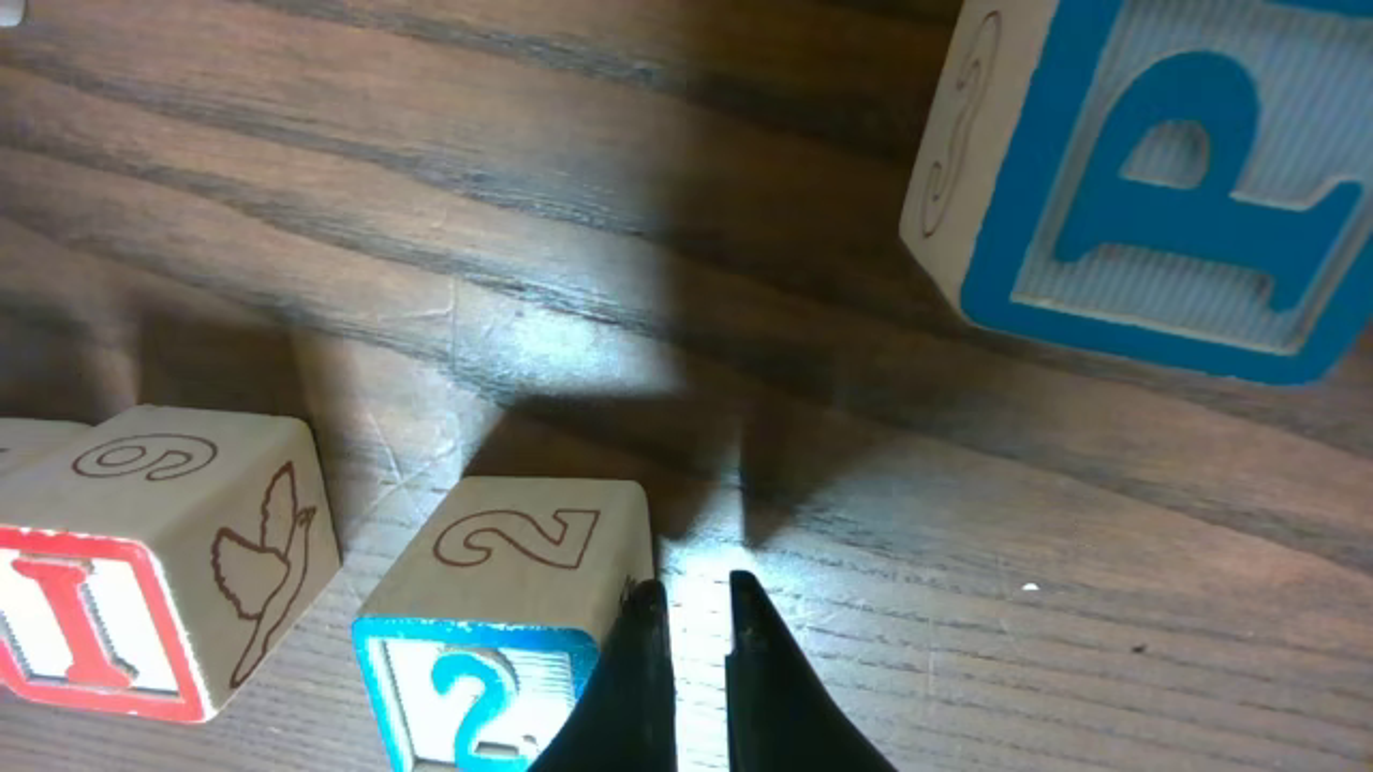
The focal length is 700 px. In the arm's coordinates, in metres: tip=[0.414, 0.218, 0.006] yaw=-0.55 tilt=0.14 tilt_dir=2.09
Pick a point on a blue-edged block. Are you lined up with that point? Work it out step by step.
Blue-edged block: at (488, 612)
Spot straight below the gripper: (689, 579)
Gap right in the image: about -0.020 m
Gap up in the image: about 0.015 m (as if seen from straight overhead; perspective puts the point's pixel below the landing spot)
Image right, in the arm's axes = (cos(yaw), sin(yaw)) = (cos(-0.55), sin(-0.55)) = (0.853, -0.523)
Image up, in the arm's axes = (-sin(yaw), cos(yaw)) = (0.523, 0.853)
Move = gap right * image right + gap up * image up = -0.020 * (0.853, -0.523) + 0.015 * (0.523, 0.853) = (-0.009, 0.023) m
New position = tip + move = (0.414, 0.218) + (-0.009, 0.023) = (0.405, 0.241) m
Distance to move = sqrt((-0.009)^2 + 0.023^2) = 0.025 m
Lined up (within 0.02 m)? 0.025 >= 0.02, so no
